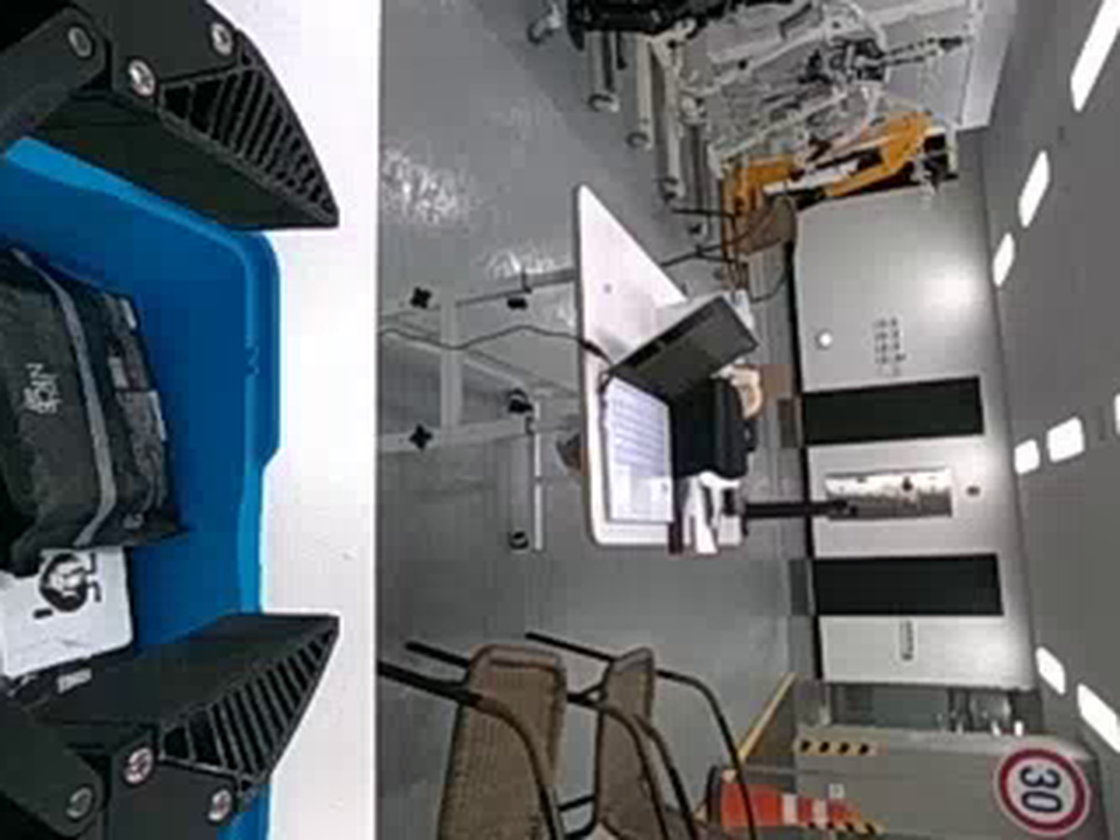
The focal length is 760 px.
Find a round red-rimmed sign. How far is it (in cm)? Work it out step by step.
Pixel: (1041, 789)
Endpoints: (999, 792), (1090, 792)
Span in pixels = 1090 − 999 = 91 px
True span ≈ 45.4 cm
Distance = focal length × true span ÷ span in pixels = 760 × 45.4 ÷ 91 = 379.2 cm
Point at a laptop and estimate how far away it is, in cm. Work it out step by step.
Pixel: (687, 355)
Endpoints: (612, 511), (713, 295)
Span in pixels = √((713 − 612)² + (511 − 295)²) = 238 px
True span ≈ 38.6 cm
Distance = focal length × true span ÷ span in pixels = 760 × 38.6 ÷ 238 = 123.3 cm
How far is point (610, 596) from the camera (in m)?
3.206
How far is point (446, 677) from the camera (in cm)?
199.5
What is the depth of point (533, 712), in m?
1.475
